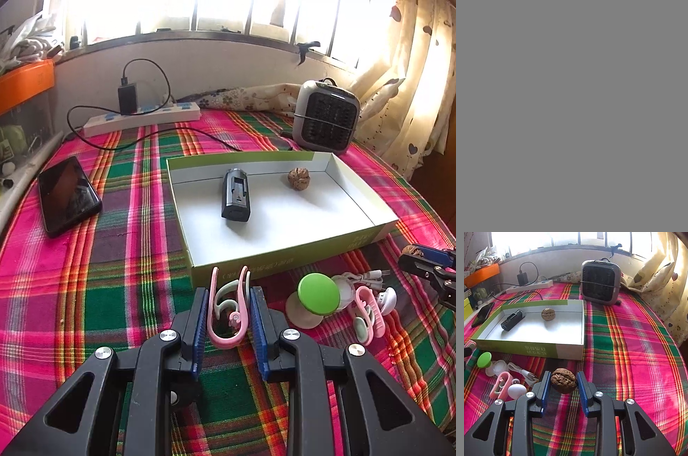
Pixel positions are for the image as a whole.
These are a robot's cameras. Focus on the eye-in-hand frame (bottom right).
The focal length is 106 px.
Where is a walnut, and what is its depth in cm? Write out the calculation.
Position in the image: (564, 380)
Opposite edges: (555, 389), (572, 372)
Size in the image = √((572 − 555)² + (389 − 372)²) = 24 px
Real size ≈ 2.5 cm
Distance = focal length × real size / size in the image = 106 × 2.5 / 24 = 11.0 cm
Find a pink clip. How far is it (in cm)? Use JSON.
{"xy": [502, 385], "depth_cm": 13.0}
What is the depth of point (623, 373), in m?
0.141
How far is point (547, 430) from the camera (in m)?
0.098
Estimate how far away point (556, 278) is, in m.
0.480
